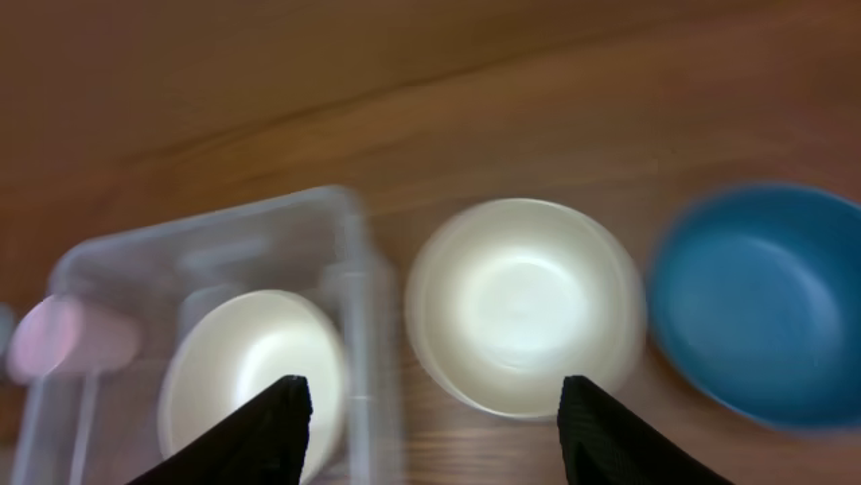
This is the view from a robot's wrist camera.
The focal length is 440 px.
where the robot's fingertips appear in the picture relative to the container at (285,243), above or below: below
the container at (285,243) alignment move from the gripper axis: 0.13 m left; 0.09 m down
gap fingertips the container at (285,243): 0.33 m
